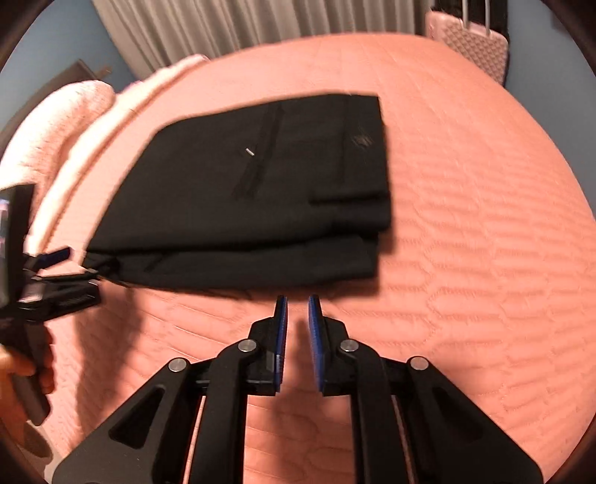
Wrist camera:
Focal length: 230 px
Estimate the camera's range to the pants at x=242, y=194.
Maybe 0.177m.

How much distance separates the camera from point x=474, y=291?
I'd say 0.124m.

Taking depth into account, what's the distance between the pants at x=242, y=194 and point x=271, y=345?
I get 0.129m.

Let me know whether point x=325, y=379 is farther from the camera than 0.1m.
No.

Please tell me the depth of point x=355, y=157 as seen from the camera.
I'd estimate 0.163m.

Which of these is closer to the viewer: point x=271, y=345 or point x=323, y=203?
Point x=271, y=345 is nearer the lens.

